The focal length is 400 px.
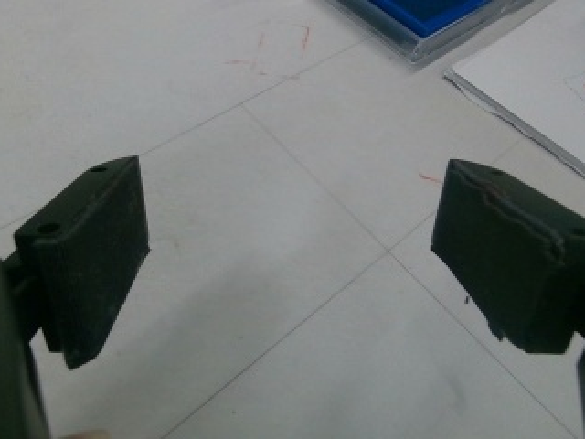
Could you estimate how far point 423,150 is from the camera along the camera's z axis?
0.177 metres

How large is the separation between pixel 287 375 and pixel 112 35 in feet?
0.582

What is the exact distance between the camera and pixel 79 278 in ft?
0.224

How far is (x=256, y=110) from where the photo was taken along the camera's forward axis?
0.577ft

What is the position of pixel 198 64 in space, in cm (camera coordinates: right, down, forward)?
(-4.5, -7.4, 18.6)

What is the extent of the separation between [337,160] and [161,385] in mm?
107

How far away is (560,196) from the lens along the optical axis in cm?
17.3

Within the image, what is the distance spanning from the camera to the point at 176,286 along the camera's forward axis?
0.130m

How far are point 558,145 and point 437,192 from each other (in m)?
0.063

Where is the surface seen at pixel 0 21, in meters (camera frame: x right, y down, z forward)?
(-0.144, -0.098, 0.183)

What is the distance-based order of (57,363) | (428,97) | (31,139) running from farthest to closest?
(428,97), (31,139), (57,363)

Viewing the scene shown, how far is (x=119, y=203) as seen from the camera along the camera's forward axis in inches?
3.33

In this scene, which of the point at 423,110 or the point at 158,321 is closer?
the point at 158,321

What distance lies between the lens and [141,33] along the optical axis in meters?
0.192

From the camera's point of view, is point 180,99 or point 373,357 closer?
point 373,357

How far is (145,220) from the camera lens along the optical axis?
0.326ft

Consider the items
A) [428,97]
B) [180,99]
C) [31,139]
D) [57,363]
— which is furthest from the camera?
[428,97]

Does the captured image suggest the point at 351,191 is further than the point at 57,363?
Yes

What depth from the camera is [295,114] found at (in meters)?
0.178

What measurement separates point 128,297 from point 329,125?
11.0cm

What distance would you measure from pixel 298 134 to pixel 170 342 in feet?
0.327

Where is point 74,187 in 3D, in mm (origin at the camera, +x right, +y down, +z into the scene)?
(-46, -7, 79)

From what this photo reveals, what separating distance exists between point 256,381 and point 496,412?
0.074 m
